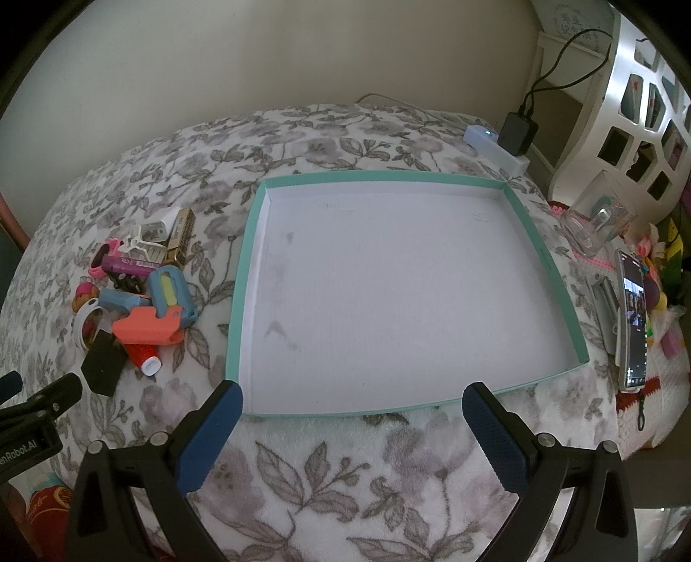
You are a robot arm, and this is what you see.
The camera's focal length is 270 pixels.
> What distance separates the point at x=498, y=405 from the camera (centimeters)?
7.9
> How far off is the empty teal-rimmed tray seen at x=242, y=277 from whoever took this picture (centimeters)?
19.6
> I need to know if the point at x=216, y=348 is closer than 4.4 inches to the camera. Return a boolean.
false
